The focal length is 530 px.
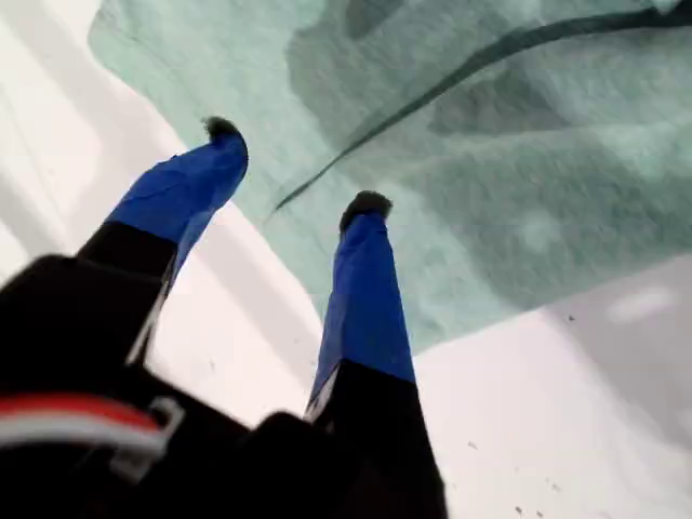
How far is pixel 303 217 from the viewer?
25.1 centimetres
